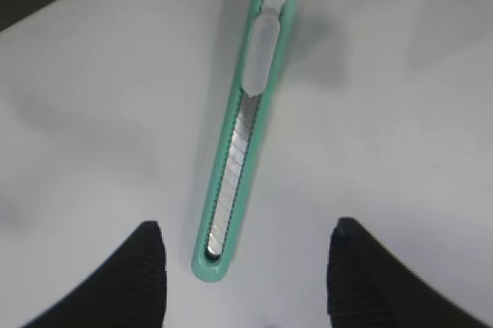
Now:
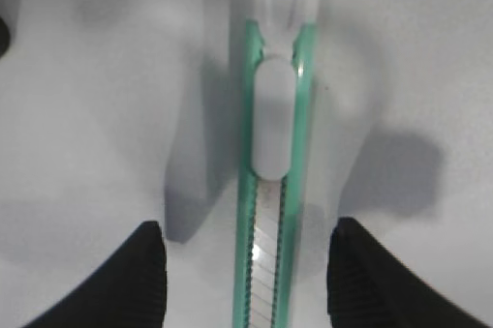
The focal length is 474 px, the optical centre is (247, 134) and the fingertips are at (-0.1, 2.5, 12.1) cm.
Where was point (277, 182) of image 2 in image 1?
[255, 97]
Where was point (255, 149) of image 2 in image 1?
[244, 70]
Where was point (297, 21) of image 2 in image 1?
out of view
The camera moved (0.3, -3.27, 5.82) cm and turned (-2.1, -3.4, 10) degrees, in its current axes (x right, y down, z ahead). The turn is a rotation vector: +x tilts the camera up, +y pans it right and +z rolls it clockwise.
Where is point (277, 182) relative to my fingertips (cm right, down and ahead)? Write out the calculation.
Same point in image 1: (255, 97)
Lens distortion: small
Without the rotation = (255, 97) rotated by (2.1, 3.4, -10) degrees = (275, 76)
Shift in y = 76 - 182 = -106 px
Pixels from centre = 76 - 134 = -58 px
Depth = (focal length * move down - pixels from centre * move ahead) / shift = (474 * (-3.27) - (-58) * 5.82) / (-106) = (-1549.98 - (-337.56)) / (-106) = -1212.42 / (-106) = 11.4 cm
Right of the camera = (x - centre x) * depth / focal length = (277 - 247) * 11.4 / 474 = 0.7 cm
Down from the camera = (y - centre y) * depth / focal length = (182 - 134) * 11.4 / 474 = 1.2 cm
Offset = (right, down, depth) - fingertips = (0.7, 1.2, 11.4) - (-0.1, 2.5, 12.1) = (0.8, -1.3, -0.7) cm
Would closing now pinch that exact spot? maybe
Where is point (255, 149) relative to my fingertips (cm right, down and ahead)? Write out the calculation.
Same point in image 1: (244, 70)
Lens distortion: small
Without the rotation = (244, 70) rotated by (2.1, 3.4, -10) degrees = (259, 51)
Shift in y = 51 - 149 = -98 px
Pixels from centre = 51 - 134 = -83 px
Depth = (focal length * move down - pixels from centre * move ahead) / shift = (474 * (-3.27) - (-83) * 5.82) / (-98) = (-1549.98 - (-483.06)) / (-98) = -1066.92 / (-98) = 10.9 cm
Right of the camera = (x - centre x) * depth / focal length = (255 - 247) * 10.9 / 474 = 0.2 cm
Down from the camera = (y - centre y) * depth / focal length = (149 - 134) * 10.9 / 474 = 0.3 cm
Offset = (right, down, depth) - fingertips = (0.2, 0.3, 10.9) - (-0.1, 2.5, 12.1) = (0.3, -2.2, -1.2) cm
Would closing now pinch that exact spot? no
